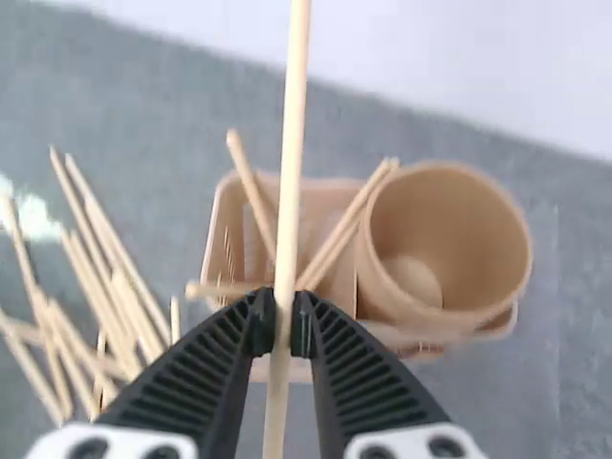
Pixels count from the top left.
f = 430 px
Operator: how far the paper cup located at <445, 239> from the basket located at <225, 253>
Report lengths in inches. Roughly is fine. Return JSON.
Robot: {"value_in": 5}
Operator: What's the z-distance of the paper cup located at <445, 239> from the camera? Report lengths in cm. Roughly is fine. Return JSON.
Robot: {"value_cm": 24}
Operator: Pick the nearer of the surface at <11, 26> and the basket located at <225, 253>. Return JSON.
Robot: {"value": "basket located at <225, 253>"}
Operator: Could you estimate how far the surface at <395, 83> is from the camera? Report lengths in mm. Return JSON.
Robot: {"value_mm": 456}
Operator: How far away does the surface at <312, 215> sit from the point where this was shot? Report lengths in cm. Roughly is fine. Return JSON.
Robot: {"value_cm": 25}
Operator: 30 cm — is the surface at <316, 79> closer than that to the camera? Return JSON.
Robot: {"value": false}
